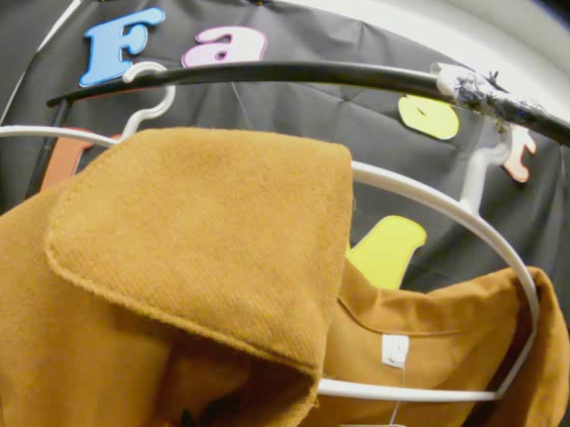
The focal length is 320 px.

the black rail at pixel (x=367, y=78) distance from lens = 15 centimeters.
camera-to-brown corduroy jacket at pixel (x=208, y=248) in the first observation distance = 6 centimeters.
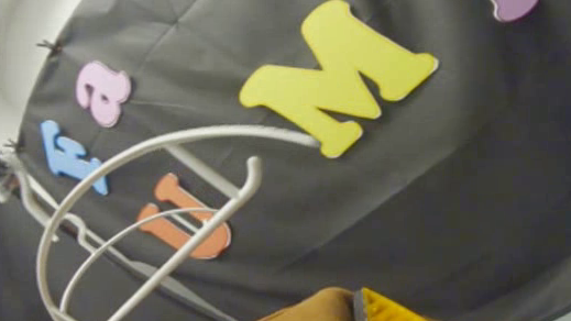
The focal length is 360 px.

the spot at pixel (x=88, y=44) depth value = 75 centimeters.
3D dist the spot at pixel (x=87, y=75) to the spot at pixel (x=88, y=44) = 9 centimeters.
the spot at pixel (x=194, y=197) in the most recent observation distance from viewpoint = 74 centimeters.
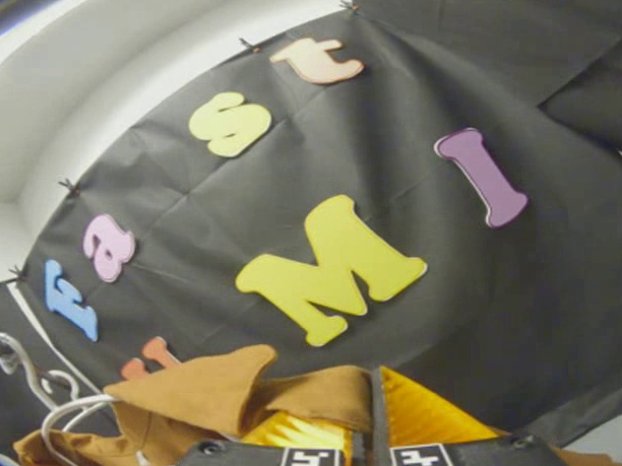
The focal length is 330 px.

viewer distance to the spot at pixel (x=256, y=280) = 66 centimeters.
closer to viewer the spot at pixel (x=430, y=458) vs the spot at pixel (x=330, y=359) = The spot at pixel (x=430, y=458).
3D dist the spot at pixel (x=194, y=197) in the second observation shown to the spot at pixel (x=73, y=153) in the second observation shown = 36 centimeters.
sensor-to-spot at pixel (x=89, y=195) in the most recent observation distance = 75 centimeters.
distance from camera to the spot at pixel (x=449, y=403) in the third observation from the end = 12 centimeters.
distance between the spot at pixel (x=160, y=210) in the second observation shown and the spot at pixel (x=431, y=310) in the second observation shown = 69 centimeters.
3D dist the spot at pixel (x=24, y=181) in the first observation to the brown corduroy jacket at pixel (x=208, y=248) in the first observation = 79 centimeters.
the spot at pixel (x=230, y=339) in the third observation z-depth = 64 centimeters.
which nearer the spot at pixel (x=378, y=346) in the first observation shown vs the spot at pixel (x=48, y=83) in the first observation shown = The spot at pixel (x=378, y=346) in the first observation shown.
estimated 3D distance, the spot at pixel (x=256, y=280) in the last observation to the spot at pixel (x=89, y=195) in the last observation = 57 centimeters.
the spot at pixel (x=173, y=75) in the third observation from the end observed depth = 20 centimeters.
